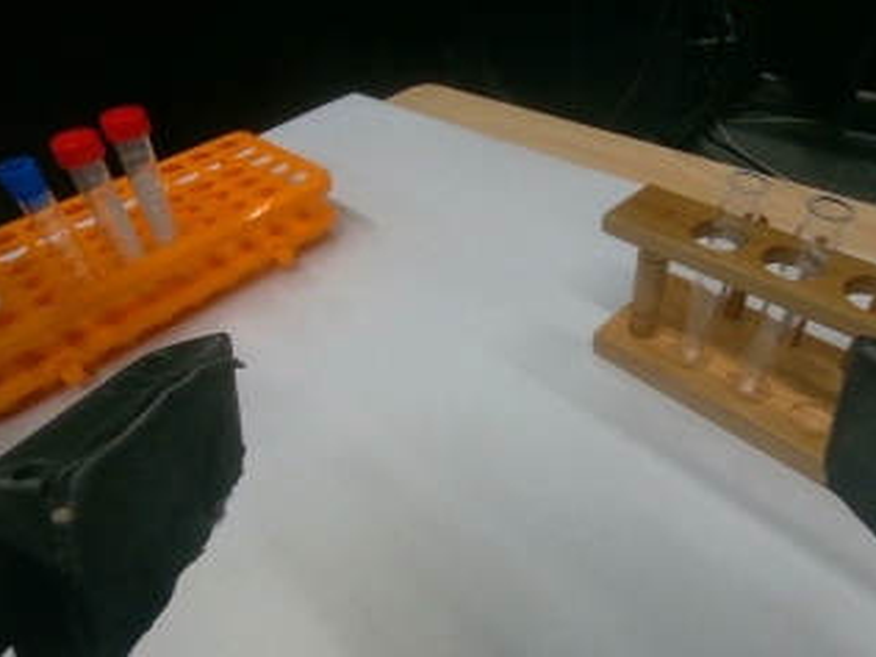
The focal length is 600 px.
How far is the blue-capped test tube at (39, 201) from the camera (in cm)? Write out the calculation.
True size ≈ 7.0 cm
Opposite edges: (8, 160), (93, 273)
Size in the image = √((93 - 8)² + (273 - 160)²) = 141 px
Depth = focal length × true size / size in the image = 600 × 7.0 / 141 = 29.8 cm
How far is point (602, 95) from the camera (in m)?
1.546
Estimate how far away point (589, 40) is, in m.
1.473
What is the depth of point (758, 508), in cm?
24.3
